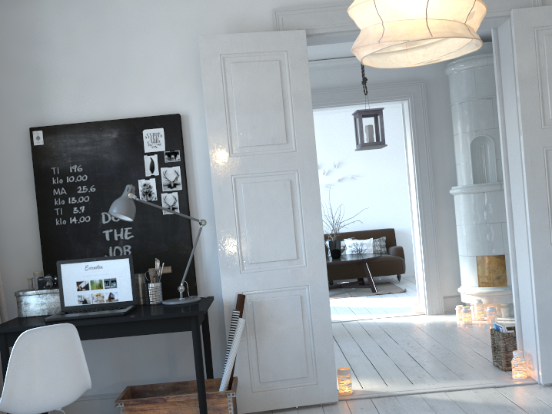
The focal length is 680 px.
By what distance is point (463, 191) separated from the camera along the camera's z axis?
690 cm

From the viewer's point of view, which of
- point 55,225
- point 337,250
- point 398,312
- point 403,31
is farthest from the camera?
point 337,250

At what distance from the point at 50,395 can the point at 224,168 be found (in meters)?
1.72

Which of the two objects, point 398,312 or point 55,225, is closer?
point 55,225

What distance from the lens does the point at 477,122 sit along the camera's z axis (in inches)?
270

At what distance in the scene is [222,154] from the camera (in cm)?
416

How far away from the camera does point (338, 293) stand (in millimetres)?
9934

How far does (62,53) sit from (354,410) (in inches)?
113

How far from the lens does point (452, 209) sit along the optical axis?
24.3ft

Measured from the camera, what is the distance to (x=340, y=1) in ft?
14.3

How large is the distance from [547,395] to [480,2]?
313 centimetres

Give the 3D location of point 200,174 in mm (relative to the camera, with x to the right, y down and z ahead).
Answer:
(-481, -204, 4321)

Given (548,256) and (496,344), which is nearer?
(548,256)

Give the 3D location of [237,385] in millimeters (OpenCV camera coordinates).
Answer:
(-225, 1039, 3909)

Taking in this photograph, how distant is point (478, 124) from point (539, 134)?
2.64 m

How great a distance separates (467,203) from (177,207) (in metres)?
3.67

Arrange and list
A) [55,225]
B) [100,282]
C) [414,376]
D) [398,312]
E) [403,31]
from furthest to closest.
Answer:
1. [398,312]
2. [414,376]
3. [55,225]
4. [100,282]
5. [403,31]

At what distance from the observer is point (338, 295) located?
967 cm

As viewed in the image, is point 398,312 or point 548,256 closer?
point 548,256

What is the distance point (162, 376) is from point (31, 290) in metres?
0.99

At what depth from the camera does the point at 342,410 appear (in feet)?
13.5

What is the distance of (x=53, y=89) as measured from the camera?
14.1 feet

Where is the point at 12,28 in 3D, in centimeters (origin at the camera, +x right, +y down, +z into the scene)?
(-167, -113, 431)
